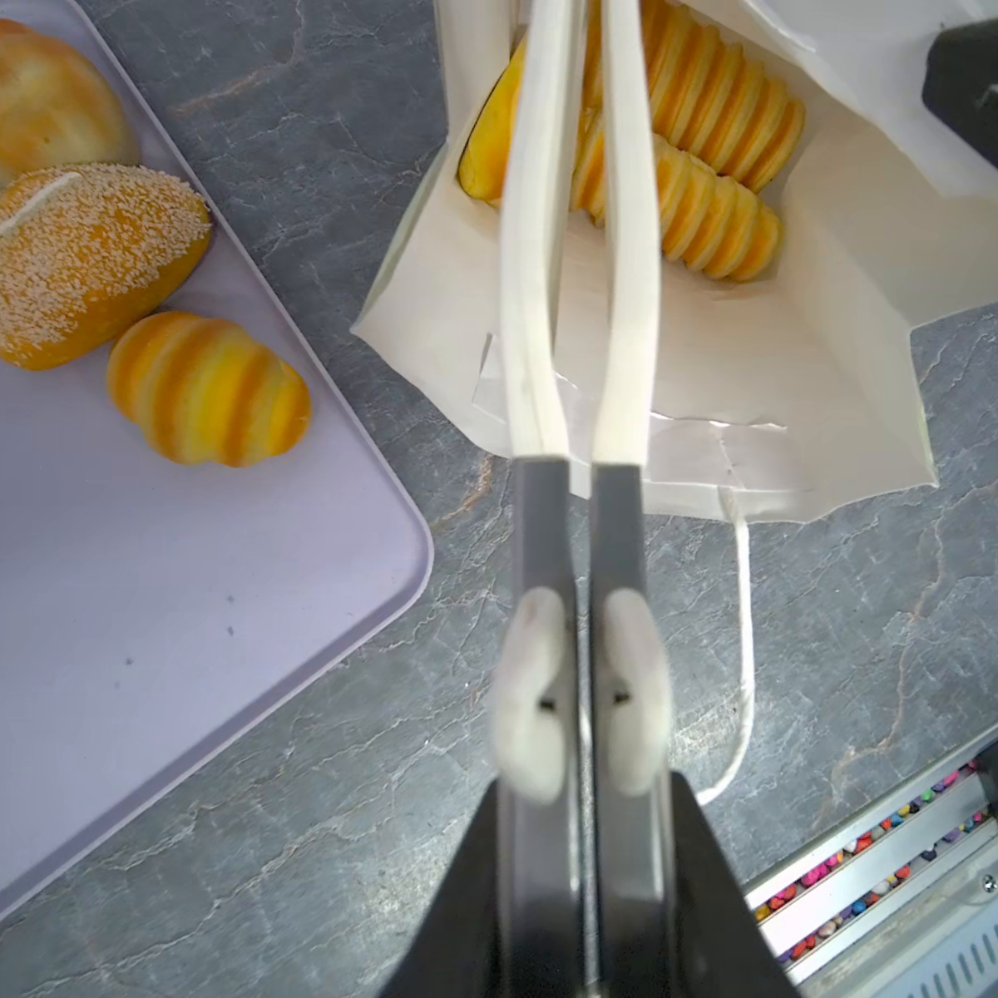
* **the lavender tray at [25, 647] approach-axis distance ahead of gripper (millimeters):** 149
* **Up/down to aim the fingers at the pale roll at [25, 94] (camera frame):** up
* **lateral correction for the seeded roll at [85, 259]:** left
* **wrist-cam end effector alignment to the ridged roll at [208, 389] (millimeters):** left: 166; up: 11
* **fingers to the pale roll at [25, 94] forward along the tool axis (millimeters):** 249
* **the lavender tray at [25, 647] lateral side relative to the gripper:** left
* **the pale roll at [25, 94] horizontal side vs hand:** left
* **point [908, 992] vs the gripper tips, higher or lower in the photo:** lower
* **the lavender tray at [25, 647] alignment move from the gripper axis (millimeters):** left: 258; down: 93
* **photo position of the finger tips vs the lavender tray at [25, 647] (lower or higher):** lower
